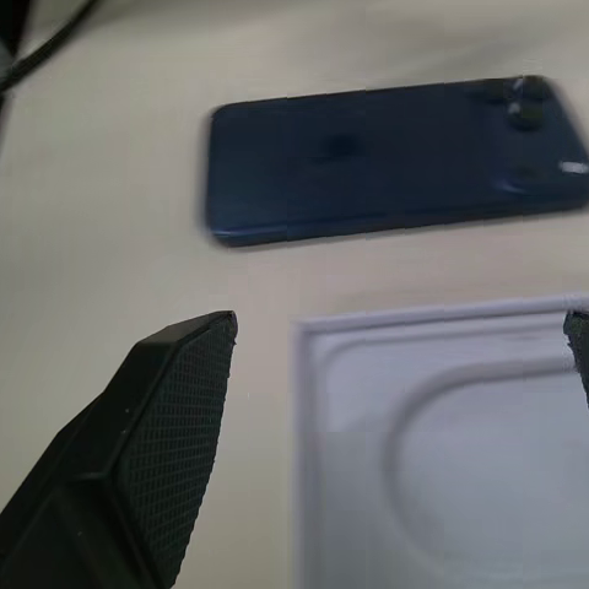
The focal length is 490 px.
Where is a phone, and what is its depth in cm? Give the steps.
Pixel: (312, 184)
Endpoints: (208, 177), (579, 138)
Size in pixels = sqrt((579 - 208)^2 + (177 - 138)^2) = 373 px
Real size ≈ 15.2 cm
Depth = focal length * real size / size in pixels = 490 * 15.2 / 373 = 20.0 cm
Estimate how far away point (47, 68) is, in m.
0.251
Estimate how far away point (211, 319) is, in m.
0.092
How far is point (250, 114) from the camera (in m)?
0.212
